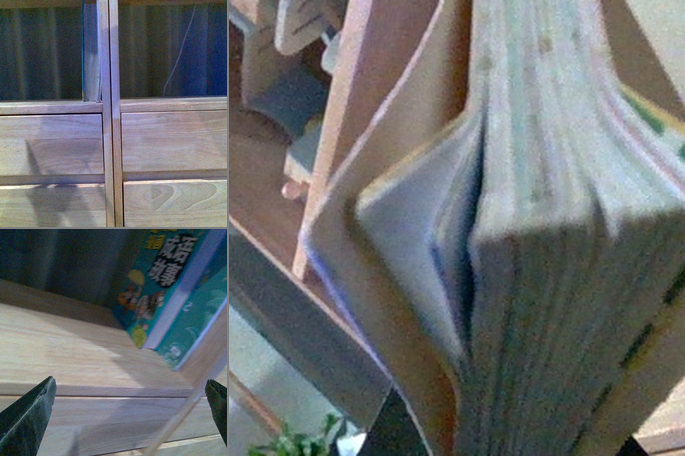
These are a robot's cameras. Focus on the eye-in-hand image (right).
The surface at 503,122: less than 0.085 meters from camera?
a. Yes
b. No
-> a
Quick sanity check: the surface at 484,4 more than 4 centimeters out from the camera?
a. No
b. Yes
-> b
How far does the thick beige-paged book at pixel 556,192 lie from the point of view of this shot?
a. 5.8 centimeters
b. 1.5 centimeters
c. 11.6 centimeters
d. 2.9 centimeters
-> a
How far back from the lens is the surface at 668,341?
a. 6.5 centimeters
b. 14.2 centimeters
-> a
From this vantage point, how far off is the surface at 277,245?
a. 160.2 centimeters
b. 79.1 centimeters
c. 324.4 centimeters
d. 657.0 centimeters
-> b
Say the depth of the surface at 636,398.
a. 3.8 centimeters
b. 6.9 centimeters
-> b
